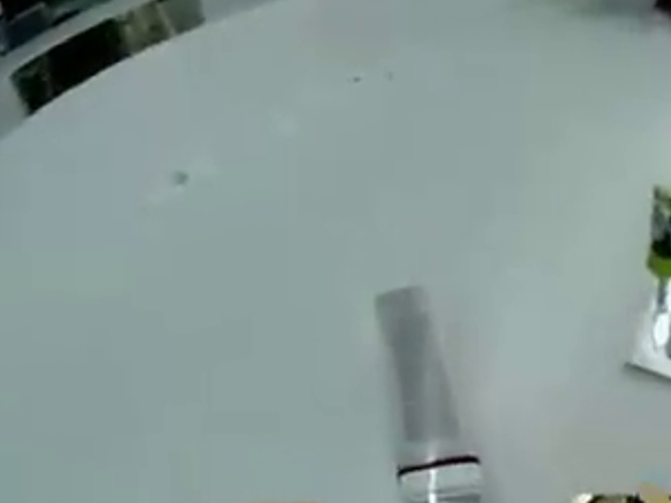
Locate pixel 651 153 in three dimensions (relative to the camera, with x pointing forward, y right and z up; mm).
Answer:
(294, 231, 82)

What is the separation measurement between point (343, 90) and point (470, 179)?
195mm

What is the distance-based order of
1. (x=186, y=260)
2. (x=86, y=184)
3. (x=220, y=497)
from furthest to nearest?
1. (x=86, y=184)
2. (x=186, y=260)
3. (x=220, y=497)

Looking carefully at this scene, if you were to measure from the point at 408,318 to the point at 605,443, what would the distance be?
0.09 m

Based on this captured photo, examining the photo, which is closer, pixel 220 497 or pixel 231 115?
pixel 220 497

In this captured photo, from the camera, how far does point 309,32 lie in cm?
62.7

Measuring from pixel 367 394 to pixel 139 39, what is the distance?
2.86 meters

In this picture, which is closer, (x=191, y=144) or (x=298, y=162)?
(x=298, y=162)

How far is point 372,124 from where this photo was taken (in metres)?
0.37

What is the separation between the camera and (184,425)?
7.81 inches

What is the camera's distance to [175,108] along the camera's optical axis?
489 mm

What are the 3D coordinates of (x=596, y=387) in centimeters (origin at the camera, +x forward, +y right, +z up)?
(17.0, 10.7, -5.7)

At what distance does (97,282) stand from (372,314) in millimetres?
191

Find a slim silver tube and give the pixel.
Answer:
(430, 425)

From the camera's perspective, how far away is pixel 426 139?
339 mm

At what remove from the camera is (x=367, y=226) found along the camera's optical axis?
0.898 feet

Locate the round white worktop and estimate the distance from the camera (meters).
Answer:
(150, 314), 0.256 meters

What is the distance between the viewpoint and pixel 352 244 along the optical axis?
26.5cm

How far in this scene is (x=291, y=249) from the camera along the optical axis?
0.892 ft
